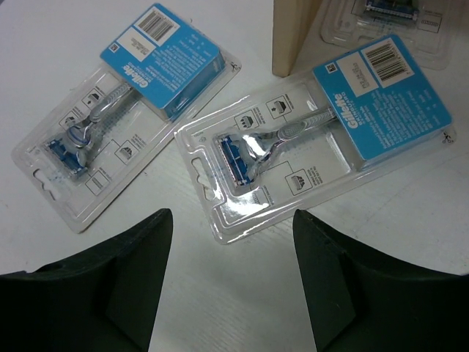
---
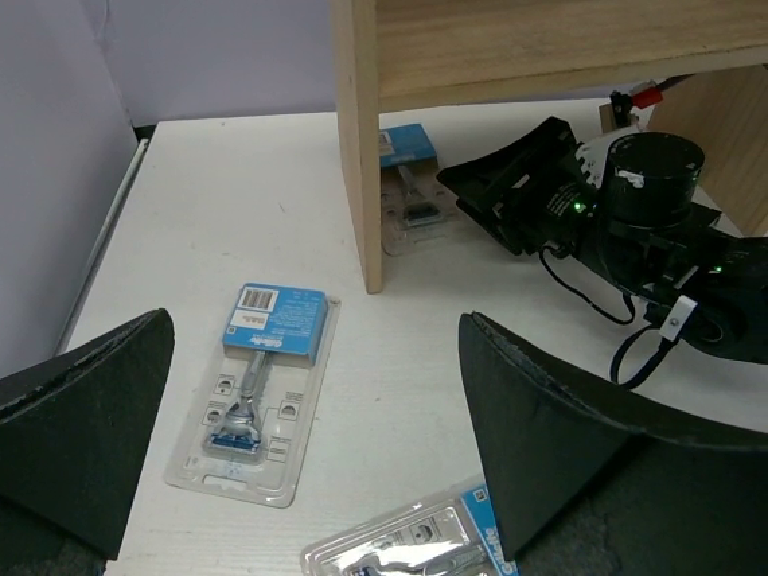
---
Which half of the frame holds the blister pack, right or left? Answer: left
